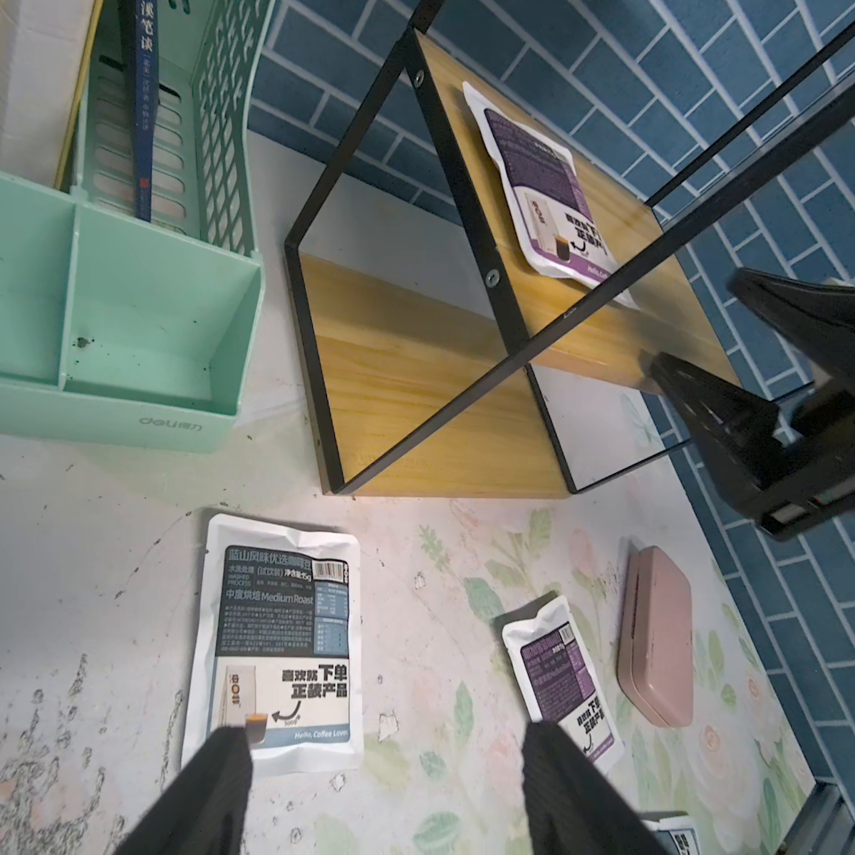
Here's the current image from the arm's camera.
**Question:** Determine the left-right offset of the pink case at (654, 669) from the fingertips. I need it in metres. Answer in a sentence.
**Answer:** Compared with the fingertips, the pink case sits off to the side by 0.235 metres right.

**Question:** How far ahead of your fingertips is the pink case, counting only the way the gripper faces? I need it in metres. Answer in a sentence.
**Answer:** Along the tool axis, the pink case sits beyond the tool tip by 0.233 metres.

